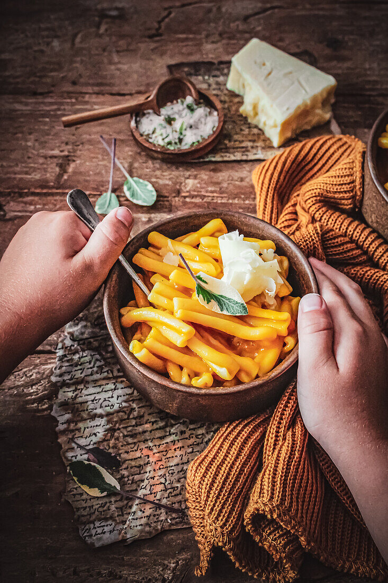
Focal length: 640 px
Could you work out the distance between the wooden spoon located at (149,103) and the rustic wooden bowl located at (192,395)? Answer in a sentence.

A straight line from the wooden spoon located at (149,103) to the rustic wooden bowl located at (192,395) would be 12.8 inches long.

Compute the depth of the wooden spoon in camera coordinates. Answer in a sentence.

The range from the camera to the wooden spoon is 24.3 inches.

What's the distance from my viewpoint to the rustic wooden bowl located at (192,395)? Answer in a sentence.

Judging by eye, the rustic wooden bowl located at (192,395) is 16.3 inches from the camera.

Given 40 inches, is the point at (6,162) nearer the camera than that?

Yes

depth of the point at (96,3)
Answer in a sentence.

In this image, the depth of the point at (96,3) is roughly 29.3 inches.

